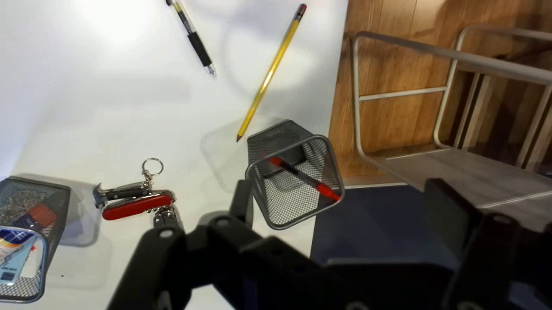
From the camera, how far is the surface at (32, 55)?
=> 0.340 metres
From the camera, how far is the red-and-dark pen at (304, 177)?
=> 0.375 metres
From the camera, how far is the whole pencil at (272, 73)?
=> 0.401 metres
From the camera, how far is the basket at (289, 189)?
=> 0.411 metres
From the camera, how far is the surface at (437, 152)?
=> 1.297 metres
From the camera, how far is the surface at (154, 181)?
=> 0.430 metres
